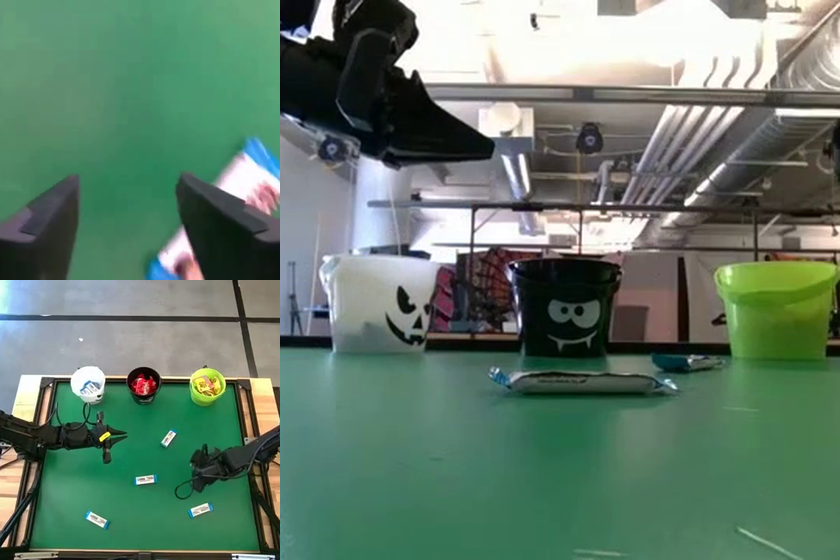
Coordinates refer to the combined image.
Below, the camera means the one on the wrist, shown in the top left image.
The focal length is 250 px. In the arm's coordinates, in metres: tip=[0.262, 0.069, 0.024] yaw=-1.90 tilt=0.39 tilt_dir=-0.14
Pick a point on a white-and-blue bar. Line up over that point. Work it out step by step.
White-and-blue bar: at (243, 184)
Where the gripper would land: (130, 175)
Gap right in the picture ≈ 0.059 m
Gap up in the picture ≈ -0.004 m
Picture right, in the arm's axes = (cos(yaw), sin(yaw)) = (cos(-1.90), sin(-1.90)) = (-0.323, -0.946)
Picture up, in the arm's axes = (-sin(yaw), cos(yaw)) = (0.946, -0.323)
Move = gap right · picture right + gap up · picture up = 0.059 · (-0.323, -0.946) + (-0.004) · (0.946, -0.323) = (-0.023, -0.055) m
New position = tip + move = (0.262, 0.069) + (-0.023, -0.055) = (0.239, 0.014) m
Length of the move = √((-0.023)² + (-0.055)²) = 0.060 m
Lined up before the move (within 0.02 m)? 0.060 ≥ 0.02, so no
